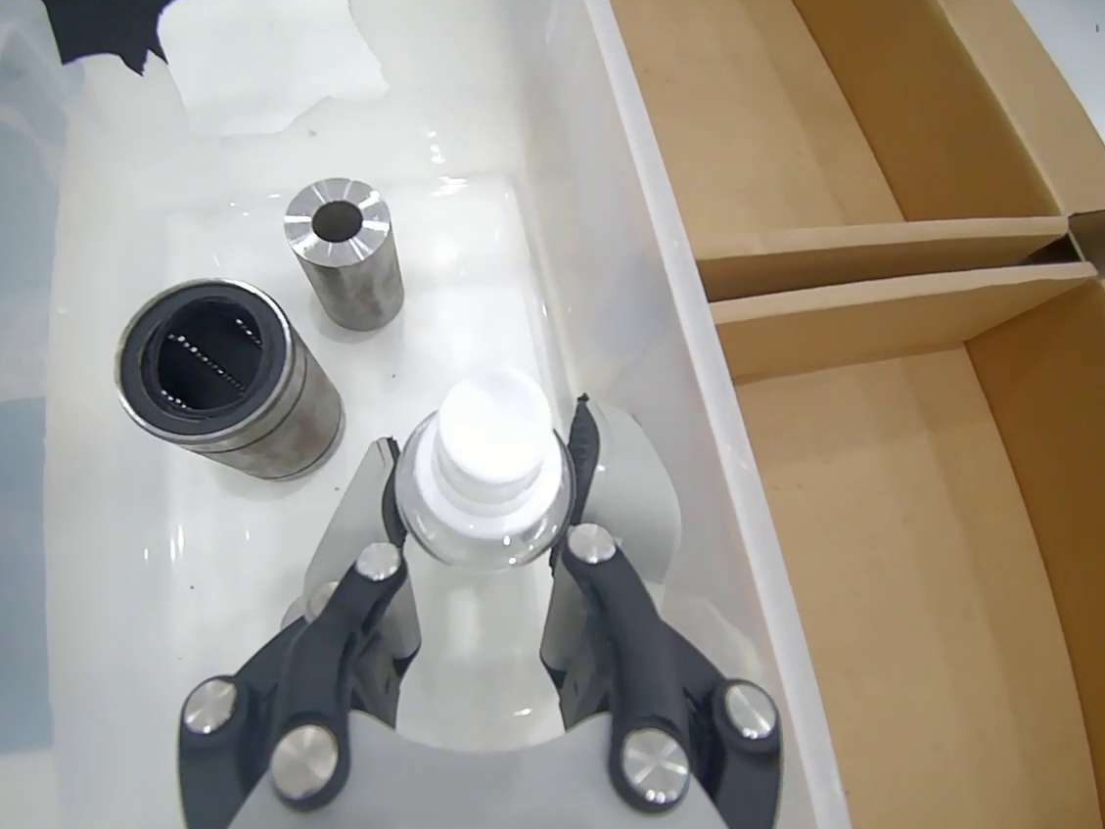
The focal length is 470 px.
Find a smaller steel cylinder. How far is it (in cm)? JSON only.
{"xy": [348, 251], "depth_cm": 16.5}
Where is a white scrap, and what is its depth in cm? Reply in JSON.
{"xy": [265, 59], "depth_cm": 16.2}
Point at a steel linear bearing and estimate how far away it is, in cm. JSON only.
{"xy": [229, 380], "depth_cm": 17.6}
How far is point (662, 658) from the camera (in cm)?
7.0
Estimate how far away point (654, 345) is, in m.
0.132
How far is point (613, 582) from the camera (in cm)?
8.1
